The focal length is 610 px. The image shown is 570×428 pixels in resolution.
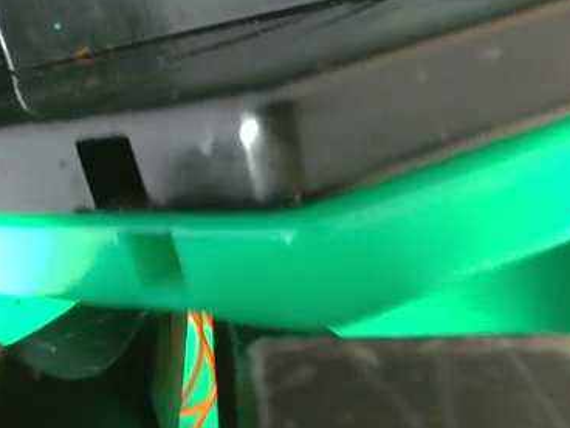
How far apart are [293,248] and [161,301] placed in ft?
0.062

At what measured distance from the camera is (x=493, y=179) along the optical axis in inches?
2.03

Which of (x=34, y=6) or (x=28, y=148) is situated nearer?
(x=28, y=148)

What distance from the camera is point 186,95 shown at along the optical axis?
4.8cm

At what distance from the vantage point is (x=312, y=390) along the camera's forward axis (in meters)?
0.034

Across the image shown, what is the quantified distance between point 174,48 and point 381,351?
9.5 centimetres

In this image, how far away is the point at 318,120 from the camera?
44mm

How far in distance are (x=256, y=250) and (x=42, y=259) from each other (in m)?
0.030

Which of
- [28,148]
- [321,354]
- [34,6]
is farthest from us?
[34,6]

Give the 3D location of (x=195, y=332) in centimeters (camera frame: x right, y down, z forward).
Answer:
(-2.5, 3.3, 16.9)

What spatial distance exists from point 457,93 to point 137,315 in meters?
0.056

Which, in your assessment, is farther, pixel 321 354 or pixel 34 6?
pixel 34 6

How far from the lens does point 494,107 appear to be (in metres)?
0.049

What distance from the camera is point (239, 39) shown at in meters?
0.105

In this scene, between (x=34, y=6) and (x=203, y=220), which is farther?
(x=34, y=6)

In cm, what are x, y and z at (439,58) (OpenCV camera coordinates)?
(1.1, -1.2, 4.6)

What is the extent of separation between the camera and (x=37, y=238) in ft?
0.209

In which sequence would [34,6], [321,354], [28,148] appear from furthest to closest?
[34,6]
[28,148]
[321,354]

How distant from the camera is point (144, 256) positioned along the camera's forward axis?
5.8 centimetres

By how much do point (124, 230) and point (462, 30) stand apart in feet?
0.111

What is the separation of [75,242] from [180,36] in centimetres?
8.5

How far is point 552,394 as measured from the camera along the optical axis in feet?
0.115

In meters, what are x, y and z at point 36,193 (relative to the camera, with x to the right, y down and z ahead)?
(-0.025, -0.002, 0.058)
